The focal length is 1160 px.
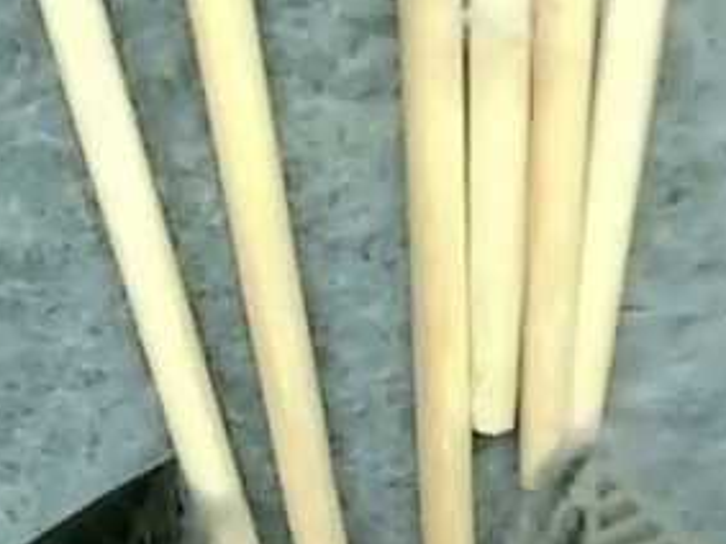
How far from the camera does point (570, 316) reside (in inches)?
4.59

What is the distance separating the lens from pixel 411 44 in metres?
0.107

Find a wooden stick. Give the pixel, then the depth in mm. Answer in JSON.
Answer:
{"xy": [273, 352], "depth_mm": 116}

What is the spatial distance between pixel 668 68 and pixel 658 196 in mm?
12

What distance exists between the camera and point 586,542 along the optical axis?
110 millimetres

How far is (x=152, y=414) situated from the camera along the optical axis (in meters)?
0.120

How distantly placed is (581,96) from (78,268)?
51 mm

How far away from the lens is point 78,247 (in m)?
0.113

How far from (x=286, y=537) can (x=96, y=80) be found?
54 millimetres

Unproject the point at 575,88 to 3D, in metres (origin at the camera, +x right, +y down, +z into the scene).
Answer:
(0.019, -0.017, 0.109)

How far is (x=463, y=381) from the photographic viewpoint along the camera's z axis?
0.387 feet

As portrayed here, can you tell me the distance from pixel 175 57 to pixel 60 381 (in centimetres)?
3.6

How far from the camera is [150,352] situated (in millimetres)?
116

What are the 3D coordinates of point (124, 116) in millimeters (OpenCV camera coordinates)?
(-22, -14, 106)

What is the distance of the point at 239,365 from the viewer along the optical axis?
0.119m
